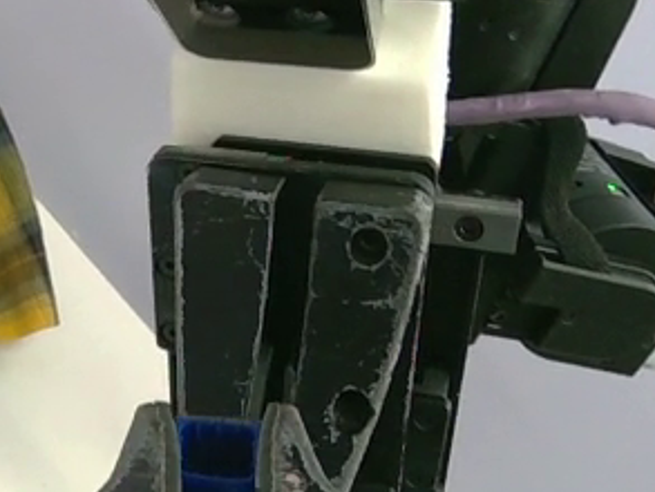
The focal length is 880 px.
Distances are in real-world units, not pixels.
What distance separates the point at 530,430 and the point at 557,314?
54.9cm

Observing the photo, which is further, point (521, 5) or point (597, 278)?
point (597, 278)

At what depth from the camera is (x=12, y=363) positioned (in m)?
0.547

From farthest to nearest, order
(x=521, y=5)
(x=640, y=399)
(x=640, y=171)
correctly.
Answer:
(x=640, y=399), (x=640, y=171), (x=521, y=5)

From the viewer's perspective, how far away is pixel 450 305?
8.18 inches

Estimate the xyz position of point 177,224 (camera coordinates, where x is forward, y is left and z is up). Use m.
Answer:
(0.175, 0.030, 0.004)

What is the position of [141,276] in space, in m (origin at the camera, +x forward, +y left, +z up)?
(0.802, 0.173, -0.028)

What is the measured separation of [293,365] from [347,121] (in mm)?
52

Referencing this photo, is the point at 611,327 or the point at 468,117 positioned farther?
the point at 611,327

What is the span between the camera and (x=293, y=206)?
0.181 meters

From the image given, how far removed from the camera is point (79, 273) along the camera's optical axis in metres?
0.693

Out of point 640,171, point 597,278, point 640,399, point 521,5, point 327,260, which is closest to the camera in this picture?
point 327,260

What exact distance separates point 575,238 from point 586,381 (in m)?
0.539

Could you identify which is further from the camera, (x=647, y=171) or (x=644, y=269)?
(x=647, y=171)

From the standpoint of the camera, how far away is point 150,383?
67.2cm

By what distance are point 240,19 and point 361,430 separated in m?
0.084

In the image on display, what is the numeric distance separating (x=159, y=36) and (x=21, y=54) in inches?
5.17

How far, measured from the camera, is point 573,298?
267 mm

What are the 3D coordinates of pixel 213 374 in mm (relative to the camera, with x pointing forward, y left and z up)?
(177, 24, -26)

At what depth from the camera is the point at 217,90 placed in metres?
0.188

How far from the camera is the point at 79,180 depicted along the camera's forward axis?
2.583ft

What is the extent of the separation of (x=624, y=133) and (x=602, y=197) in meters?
0.424

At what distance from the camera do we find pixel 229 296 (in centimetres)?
17.5
